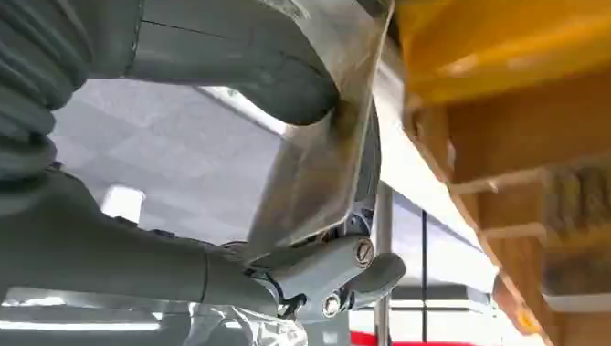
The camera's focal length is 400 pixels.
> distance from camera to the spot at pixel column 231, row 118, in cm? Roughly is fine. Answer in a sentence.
From the lens, the spot at pixel column 231, row 118 is about 180 cm away.
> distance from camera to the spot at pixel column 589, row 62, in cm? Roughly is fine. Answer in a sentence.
From the lens, the spot at pixel column 589, row 62 is about 10 cm away.
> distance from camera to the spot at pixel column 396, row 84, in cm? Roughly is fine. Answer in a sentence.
From the lens, the spot at pixel column 396, row 84 is about 18 cm away.
